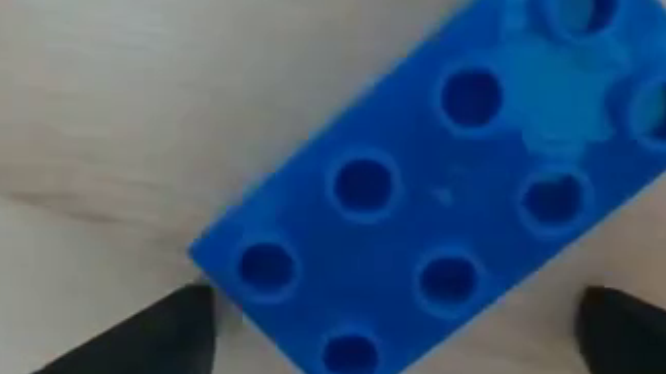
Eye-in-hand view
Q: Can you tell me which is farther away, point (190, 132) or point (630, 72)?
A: point (190, 132)
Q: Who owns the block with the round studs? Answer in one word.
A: Unknown
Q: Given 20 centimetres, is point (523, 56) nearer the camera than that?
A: yes
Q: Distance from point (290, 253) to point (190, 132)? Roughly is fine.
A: 3 centimetres
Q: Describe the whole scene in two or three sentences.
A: A blue toy building block with two rows of round, hollow studs lies diagonally on a pale, wood-like surface, running out of view at the upper right. Dark gripper fingertips show at the lower left and lower right. The picture is slightly blurry, and light reflects off part of the block.
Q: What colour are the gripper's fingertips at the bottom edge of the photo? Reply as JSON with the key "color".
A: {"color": "black"}
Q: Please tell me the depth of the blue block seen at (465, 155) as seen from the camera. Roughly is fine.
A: 9 centimetres
